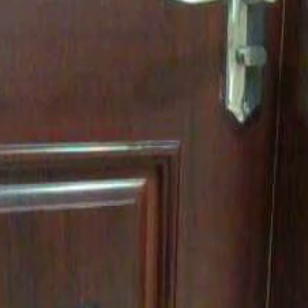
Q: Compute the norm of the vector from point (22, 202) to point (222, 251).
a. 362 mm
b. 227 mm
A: b.
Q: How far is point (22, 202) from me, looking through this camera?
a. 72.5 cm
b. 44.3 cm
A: b.
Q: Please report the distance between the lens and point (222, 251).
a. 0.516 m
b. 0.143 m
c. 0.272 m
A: a.
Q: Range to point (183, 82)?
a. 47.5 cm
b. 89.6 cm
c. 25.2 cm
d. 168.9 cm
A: a.
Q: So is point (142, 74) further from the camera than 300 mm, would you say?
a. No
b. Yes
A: b.
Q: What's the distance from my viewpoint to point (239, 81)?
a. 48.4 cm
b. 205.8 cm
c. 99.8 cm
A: a.
